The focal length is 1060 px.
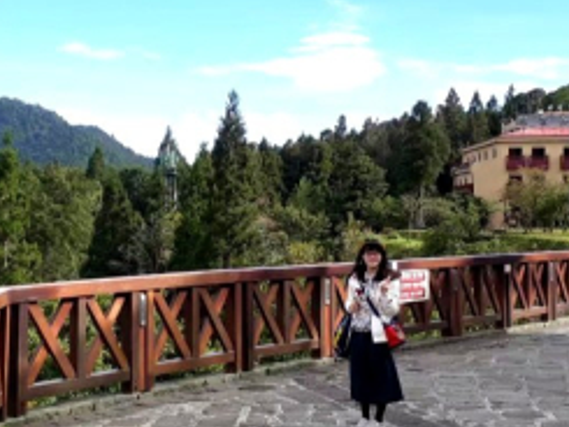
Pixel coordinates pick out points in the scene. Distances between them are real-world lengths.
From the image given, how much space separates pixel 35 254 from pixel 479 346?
158 feet

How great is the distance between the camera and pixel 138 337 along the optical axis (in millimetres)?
9422

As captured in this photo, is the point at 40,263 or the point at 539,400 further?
the point at 40,263

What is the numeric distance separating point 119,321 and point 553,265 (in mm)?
9380

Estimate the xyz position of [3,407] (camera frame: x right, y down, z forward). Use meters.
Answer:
(-2.20, 1.53, 8.15)

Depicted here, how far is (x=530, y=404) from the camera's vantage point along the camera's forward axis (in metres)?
9.63

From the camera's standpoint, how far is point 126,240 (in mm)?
72790

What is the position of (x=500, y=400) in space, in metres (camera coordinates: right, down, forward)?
(1.89, 1.66, 9.85)

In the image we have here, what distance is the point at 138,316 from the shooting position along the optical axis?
9.38 meters

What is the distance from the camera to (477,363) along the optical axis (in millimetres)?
12433

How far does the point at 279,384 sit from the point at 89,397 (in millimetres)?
2111

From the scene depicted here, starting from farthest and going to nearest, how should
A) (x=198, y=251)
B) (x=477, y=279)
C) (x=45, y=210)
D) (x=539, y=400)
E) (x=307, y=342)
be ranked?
1. (x=45, y=210)
2. (x=198, y=251)
3. (x=477, y=279)
4. (x=307, y=342)
5. (x=539, y=400)

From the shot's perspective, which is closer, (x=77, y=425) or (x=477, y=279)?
(x=77, y=425)

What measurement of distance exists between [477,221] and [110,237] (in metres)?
24.9

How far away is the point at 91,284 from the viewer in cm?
870

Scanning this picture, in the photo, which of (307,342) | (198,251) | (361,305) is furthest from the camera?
(198,251)

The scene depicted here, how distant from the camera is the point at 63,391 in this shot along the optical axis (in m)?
8.65

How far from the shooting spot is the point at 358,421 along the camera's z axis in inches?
338

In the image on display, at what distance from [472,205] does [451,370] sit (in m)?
71.7

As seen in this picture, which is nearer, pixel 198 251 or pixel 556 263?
pixel 556 263

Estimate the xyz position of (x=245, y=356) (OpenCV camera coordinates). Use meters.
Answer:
(-0.41, 1.44, 10.80)

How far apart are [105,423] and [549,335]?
8.74m

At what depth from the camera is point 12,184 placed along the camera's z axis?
58.7 m
